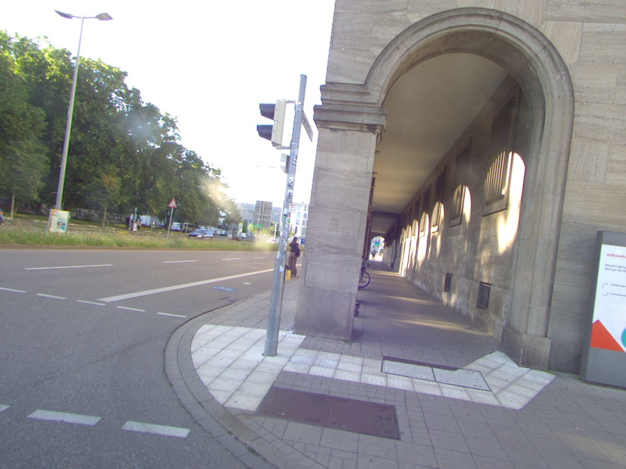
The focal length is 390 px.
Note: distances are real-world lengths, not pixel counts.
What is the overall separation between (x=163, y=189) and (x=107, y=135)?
10.2m

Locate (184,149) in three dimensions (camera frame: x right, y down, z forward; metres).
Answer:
(-24.63, -15.78, 74.46)

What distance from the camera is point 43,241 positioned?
1313 centimetres

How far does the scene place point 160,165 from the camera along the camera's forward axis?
57.3m

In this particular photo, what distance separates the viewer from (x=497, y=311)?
712 cm

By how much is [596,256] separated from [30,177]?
117ft

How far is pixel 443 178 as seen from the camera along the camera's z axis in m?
15.0

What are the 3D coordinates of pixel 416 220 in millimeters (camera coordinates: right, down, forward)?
(6060, -799, 22621)

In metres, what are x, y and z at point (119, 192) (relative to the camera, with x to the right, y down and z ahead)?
(-20.68, -4.24, 41.09)

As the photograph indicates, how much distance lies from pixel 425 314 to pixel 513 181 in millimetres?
3584

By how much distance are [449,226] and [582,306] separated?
702cm

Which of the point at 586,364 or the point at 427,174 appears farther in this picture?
the point at 427,174

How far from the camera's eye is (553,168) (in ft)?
18.2

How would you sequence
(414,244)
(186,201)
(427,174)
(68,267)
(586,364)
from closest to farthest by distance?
1. (586,364)
2. (68,267)
3. (427,174)
4. (414,244)
5. (186,201)

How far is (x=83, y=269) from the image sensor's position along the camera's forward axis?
1016 centimetres

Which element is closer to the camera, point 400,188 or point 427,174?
point 427,174

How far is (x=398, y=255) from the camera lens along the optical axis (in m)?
33.2

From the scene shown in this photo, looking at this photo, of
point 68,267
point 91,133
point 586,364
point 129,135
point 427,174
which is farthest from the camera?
point 129,135

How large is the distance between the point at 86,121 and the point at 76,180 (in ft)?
28.6

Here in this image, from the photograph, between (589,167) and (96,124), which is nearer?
(589,167)

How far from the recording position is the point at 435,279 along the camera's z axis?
13.7 metres

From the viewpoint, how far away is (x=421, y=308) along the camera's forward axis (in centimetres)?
1009

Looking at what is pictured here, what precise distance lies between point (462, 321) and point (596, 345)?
3.68 m
